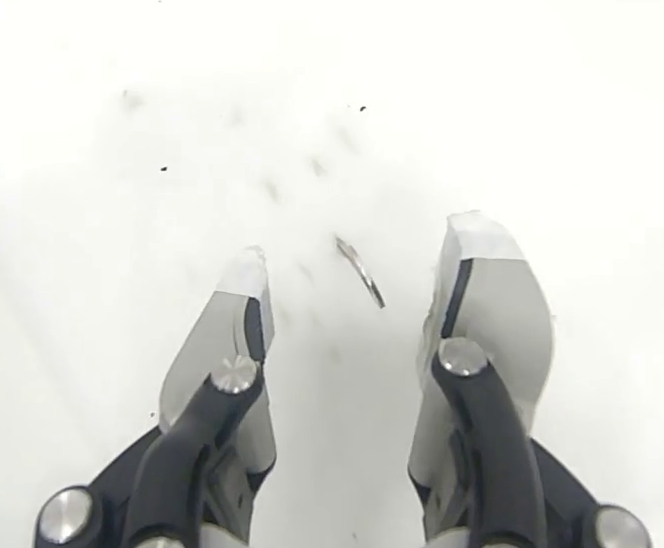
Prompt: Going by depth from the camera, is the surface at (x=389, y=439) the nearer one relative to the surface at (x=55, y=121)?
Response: yes

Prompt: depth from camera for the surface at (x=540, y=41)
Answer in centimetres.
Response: 15.4 centimeters

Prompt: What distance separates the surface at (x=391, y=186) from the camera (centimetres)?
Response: 15.4 centimeters

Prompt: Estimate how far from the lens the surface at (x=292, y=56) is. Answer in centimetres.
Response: 16.4 centimeters

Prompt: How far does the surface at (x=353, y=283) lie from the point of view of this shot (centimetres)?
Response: 15.2 centimeters

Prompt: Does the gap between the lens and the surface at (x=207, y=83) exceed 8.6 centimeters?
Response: yes

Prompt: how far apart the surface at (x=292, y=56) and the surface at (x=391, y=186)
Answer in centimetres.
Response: 6.0 centimeters

